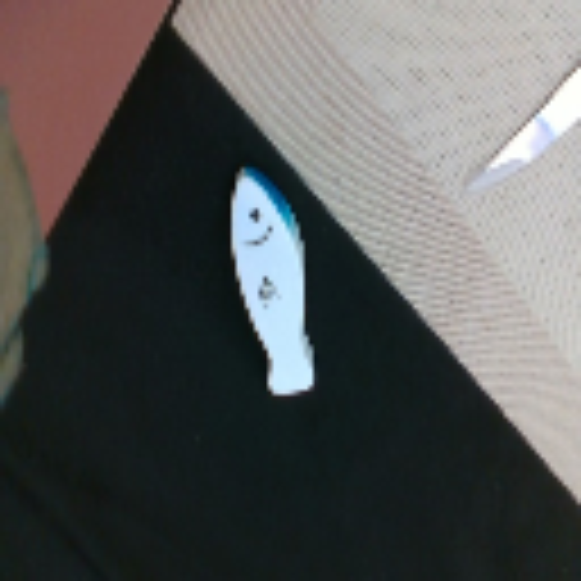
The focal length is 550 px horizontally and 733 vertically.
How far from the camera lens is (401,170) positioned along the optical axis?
24.6cm

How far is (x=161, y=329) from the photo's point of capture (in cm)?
28.8

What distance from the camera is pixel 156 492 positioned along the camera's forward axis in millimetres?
342

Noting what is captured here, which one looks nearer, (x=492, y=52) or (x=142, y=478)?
(x=492, y=52)

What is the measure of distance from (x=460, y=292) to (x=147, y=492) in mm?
207

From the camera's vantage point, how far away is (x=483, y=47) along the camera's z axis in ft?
0.73

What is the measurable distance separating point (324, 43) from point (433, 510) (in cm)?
21.8

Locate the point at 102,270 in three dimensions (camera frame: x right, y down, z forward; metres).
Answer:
(-0.093, -0.010, 0.275)

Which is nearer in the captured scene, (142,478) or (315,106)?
(315,106)

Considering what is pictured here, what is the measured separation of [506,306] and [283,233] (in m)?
0.11

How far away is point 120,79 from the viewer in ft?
0.60

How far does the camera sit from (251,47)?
227 mm

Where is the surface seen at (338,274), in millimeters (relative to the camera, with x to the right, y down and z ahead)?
(24, -8, 269)

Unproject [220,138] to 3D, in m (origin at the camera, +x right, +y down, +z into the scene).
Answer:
(-0.031, -0.052, 0.243)

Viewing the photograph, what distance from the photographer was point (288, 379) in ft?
0.96

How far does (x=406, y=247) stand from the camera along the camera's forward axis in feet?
0.86

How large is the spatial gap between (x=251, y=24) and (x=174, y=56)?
1.32 inches

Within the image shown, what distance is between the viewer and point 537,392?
11.60 inches

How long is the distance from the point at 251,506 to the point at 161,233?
0.481 ft

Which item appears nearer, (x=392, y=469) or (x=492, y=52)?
(x=492, y=52)

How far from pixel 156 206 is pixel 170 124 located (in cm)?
3.2
